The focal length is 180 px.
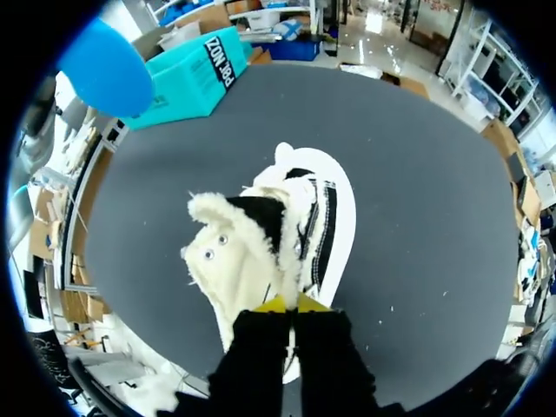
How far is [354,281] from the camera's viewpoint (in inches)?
8.20

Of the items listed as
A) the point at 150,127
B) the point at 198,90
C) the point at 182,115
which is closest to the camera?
the point at 198,90

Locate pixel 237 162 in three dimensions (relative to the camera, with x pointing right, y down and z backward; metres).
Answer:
(-0.082, -0.093, -0.268)

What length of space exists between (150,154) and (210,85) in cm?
20.4

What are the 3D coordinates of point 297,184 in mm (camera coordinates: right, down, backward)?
(10, -48, -229)

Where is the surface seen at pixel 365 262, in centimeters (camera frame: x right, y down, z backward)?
(9.5, 5.1, -21.3)

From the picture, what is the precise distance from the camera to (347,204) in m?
0.232

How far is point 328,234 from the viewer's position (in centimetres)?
22.0

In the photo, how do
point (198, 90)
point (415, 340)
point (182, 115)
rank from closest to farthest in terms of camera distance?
point (415, 340), point (198, 90), point (182, 115)

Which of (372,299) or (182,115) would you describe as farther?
(182,115)

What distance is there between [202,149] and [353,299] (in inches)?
13.27

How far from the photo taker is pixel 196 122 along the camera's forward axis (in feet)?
1.019

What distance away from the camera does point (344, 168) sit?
249mm

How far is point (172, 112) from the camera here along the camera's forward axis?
0.292 m

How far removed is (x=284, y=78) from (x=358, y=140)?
0.792 ft

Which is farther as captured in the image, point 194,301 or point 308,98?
point 308,98

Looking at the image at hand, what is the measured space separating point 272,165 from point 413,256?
0.242 metres

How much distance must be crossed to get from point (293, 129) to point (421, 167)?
229 mm

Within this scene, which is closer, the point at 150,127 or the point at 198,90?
the point at 198,90

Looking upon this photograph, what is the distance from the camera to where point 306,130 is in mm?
273

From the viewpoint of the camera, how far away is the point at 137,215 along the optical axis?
0.269 meters

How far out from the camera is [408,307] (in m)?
0.189

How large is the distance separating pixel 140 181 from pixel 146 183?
3.1 cm
